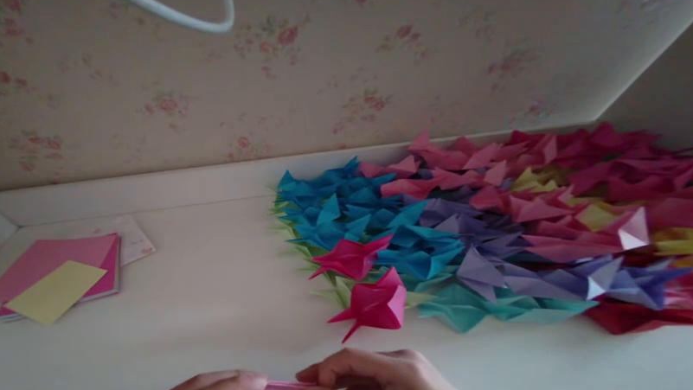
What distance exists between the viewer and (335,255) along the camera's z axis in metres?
0.33

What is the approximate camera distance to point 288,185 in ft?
1.54

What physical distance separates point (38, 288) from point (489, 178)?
0.70 meters

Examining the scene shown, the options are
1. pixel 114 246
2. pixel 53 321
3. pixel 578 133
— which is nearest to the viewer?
pixel 53 321

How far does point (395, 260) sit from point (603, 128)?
0.50m

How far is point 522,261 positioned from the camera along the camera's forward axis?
398 millimetres

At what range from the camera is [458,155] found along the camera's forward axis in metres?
0.54

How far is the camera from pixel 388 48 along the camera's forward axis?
1.552 ft

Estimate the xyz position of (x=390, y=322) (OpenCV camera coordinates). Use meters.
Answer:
(0.045, 0.171, 0.276)

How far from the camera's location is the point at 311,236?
1.199ft

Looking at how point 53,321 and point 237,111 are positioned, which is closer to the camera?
point 53,321

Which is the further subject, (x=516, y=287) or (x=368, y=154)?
(x=368, y=154)

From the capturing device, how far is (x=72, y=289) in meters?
0.26

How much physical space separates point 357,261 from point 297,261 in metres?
0.10

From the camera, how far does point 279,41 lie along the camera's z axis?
1.304ft

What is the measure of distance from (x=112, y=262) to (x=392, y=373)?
0.41 meters

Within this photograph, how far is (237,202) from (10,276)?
399mm

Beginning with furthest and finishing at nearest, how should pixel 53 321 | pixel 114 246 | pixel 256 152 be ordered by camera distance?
pixel 256 152 > pixel 114 246 > pixel 53 321

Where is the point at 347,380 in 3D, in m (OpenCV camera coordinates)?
(0.004, 0.214, 0.216)

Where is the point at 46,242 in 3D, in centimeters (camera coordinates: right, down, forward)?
(-51.7, 9.8, 32.9)

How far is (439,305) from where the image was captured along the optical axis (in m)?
0.32

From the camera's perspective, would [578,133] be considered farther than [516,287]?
Yes

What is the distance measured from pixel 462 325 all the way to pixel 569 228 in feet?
0.69
